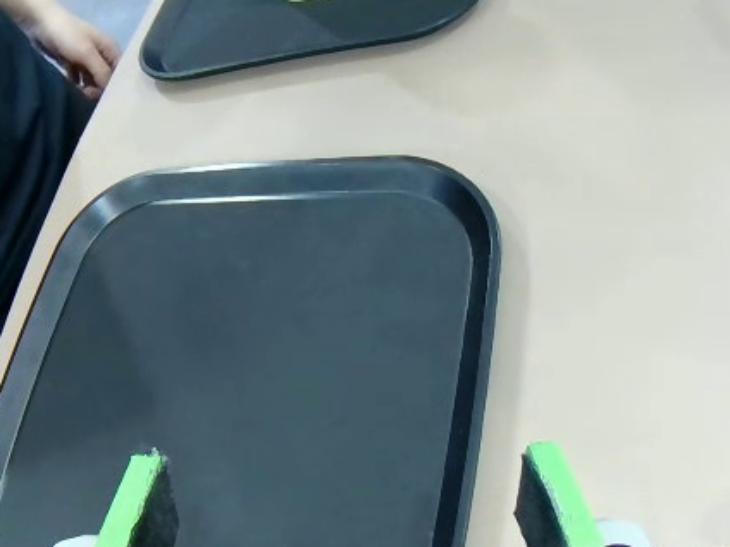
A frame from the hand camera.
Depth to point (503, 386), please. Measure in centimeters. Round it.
Approx. 26 centimeters
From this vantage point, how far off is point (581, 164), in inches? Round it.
Approx. 12 inches
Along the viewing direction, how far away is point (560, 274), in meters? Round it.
Approx. 0.28 meters
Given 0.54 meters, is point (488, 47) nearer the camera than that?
Yes
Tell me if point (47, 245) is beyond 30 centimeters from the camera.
Yes
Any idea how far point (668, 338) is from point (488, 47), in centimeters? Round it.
Approx. 21 centimeters
